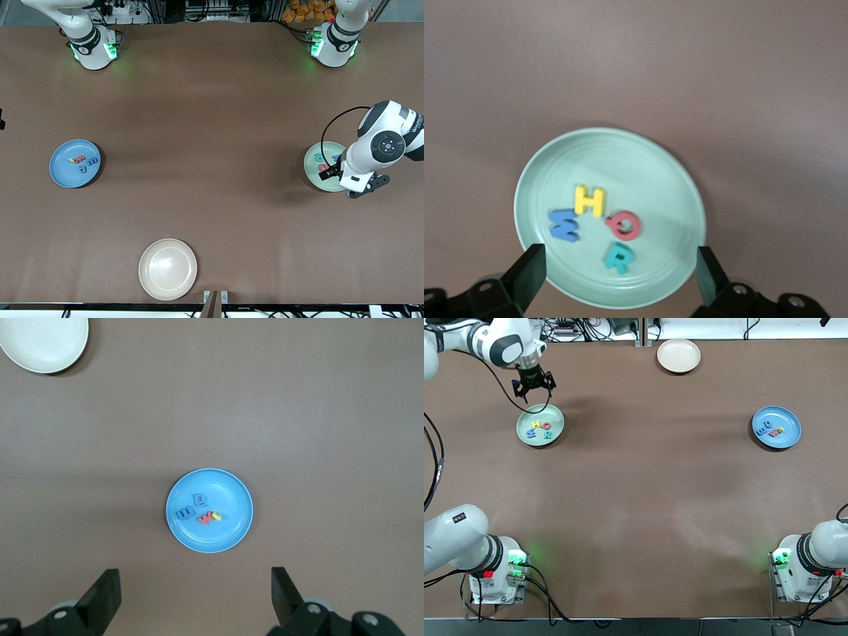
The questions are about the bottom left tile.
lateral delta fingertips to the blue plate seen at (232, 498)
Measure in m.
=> Roughly 0.058 m to the right for the blue plate seen at (232, 498).
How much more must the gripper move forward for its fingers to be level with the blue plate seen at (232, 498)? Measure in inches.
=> It's 17.1 in.
